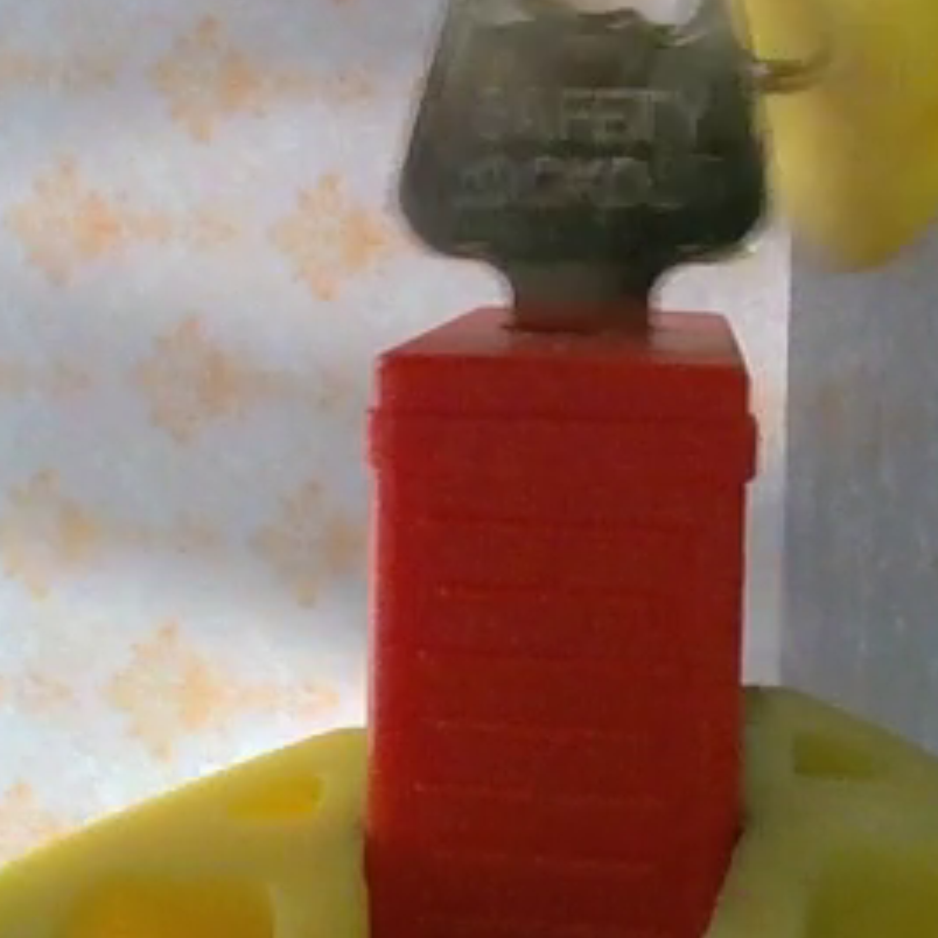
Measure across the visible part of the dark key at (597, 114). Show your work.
Real size ≈ 2.1 cm
Endpoints: (427, 72), (763, 156)
Size in the image = √((763 − 427)² + (156 − 72)²) = 346 px
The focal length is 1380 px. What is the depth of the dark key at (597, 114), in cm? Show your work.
Distance from the camera = focal length × real size / size in the image = 1380 × 2.1 / 346 = 8.4 cm
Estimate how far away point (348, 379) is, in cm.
64.6
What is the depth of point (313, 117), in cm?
65.5
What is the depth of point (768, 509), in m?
0.66
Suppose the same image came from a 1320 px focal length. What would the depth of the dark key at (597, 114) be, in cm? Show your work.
Distance from the camera = focal length × real size / size in the image = 1320 × 2.1 / 346 = 8.0 cm
